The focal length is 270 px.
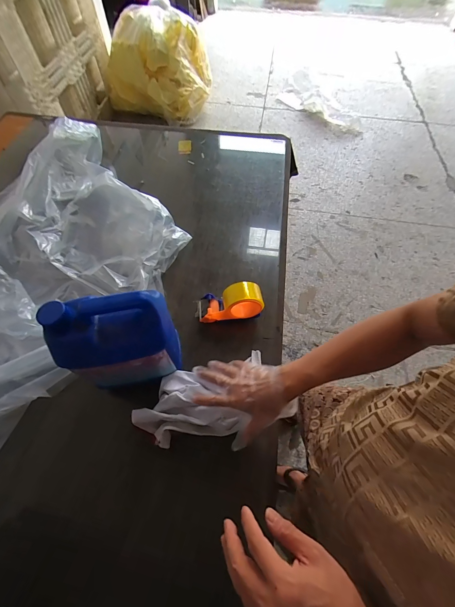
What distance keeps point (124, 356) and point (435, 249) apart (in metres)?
2.224

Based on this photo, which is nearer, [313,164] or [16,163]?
[16,163]

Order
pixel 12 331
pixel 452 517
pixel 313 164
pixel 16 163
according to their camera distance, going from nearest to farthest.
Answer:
pixel 452 517
pixel 12 331
pixel 16 163
pixel 313 164

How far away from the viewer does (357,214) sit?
2.060 m

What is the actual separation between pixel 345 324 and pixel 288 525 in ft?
4.608

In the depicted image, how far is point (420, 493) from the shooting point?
0.756 feet

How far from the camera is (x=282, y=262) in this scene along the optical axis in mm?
781

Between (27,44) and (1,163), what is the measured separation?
962mm

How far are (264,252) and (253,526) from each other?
0.637 m

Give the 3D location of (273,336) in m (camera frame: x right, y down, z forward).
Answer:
(0.113, 0.081, 0.653)

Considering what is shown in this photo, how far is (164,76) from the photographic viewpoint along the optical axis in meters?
2.074

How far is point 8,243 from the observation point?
2.368 feet

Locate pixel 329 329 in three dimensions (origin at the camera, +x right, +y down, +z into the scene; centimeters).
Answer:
(58.7, 14.8, 153.2)

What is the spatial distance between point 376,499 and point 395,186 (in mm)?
2636

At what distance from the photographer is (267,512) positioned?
0.304 meters

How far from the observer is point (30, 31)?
156.6 cm

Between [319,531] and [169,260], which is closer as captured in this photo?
[319,531]

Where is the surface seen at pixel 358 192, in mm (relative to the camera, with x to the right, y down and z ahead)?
(1081, -921, 2192)

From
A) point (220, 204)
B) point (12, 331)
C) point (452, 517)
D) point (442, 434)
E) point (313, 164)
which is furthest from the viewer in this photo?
point (313, 164)

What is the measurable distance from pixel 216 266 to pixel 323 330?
1004 mm

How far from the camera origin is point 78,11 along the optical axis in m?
1.859

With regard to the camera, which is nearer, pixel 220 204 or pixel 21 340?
pixel 21 340

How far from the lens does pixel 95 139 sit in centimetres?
88.8
